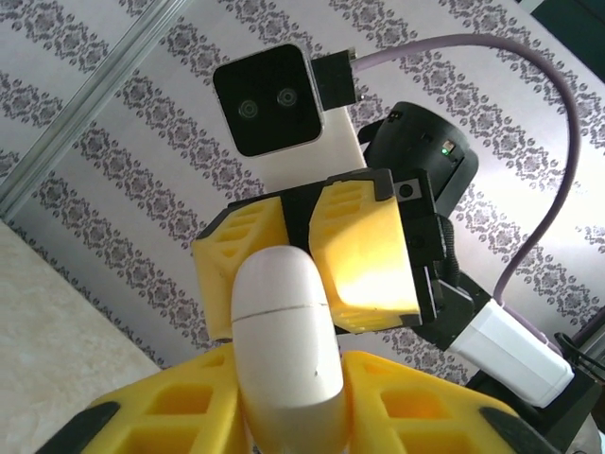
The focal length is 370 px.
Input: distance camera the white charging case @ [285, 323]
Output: It's about 2.9 inches away.
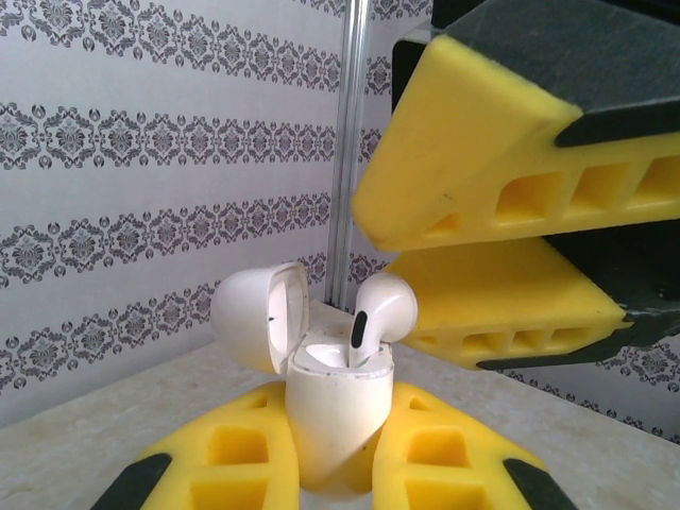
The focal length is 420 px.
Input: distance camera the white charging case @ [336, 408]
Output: It's about 3.1 inches away.
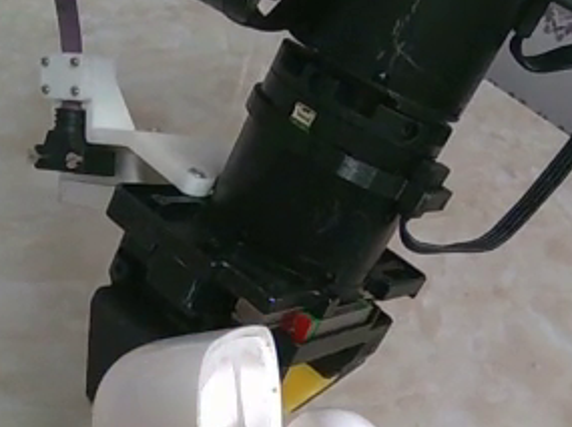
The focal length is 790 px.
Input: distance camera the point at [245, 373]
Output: It's about 3.6 inches away.
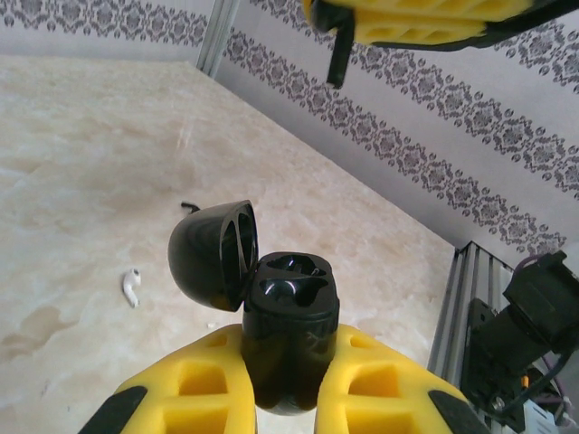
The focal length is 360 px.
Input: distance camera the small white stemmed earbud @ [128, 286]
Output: It's about 12.0 inches away.
